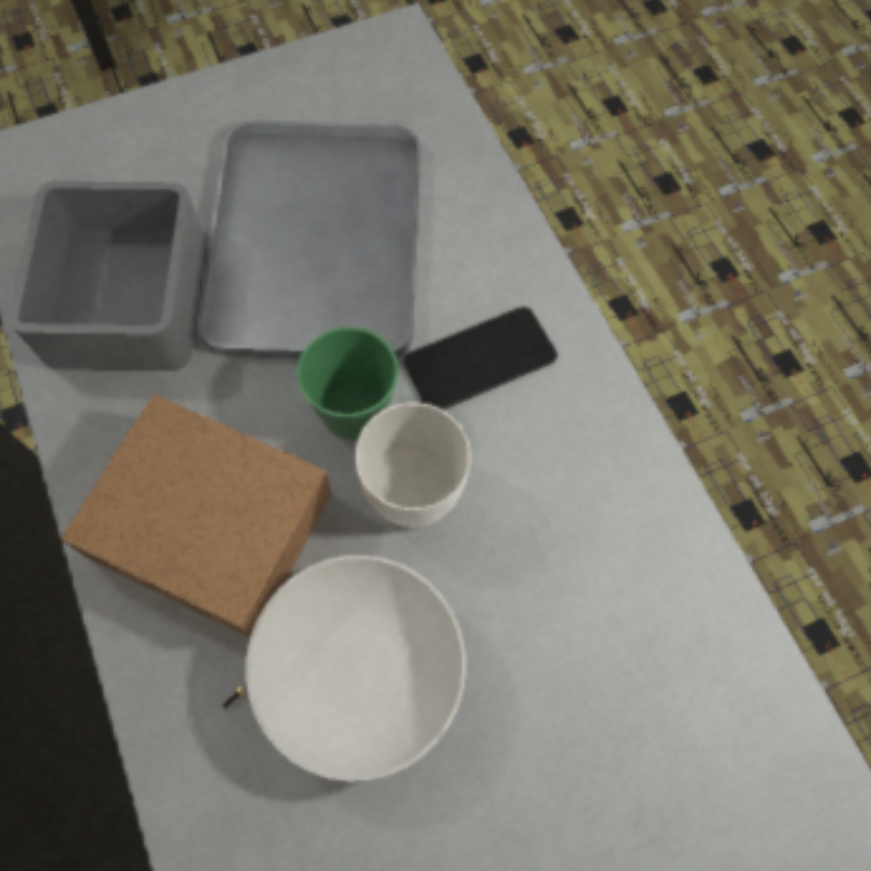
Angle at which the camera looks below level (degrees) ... 67
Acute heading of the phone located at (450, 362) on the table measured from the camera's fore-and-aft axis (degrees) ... 60
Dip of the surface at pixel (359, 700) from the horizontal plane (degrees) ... 0
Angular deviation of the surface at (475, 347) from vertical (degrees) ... 90
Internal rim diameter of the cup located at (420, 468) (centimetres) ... 9.3
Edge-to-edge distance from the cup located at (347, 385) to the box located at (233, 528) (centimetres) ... 4.3
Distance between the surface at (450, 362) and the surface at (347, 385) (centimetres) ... 10.4
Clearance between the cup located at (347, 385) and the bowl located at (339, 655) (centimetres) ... 11.6
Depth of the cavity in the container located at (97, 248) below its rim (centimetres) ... 6.5
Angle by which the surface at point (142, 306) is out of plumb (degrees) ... 90
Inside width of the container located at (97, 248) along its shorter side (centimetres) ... 13.1
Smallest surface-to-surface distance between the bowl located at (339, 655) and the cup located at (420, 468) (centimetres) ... 3.6
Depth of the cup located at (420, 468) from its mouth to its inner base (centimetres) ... 7.5
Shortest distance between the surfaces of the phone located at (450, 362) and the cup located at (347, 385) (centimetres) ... 3.2
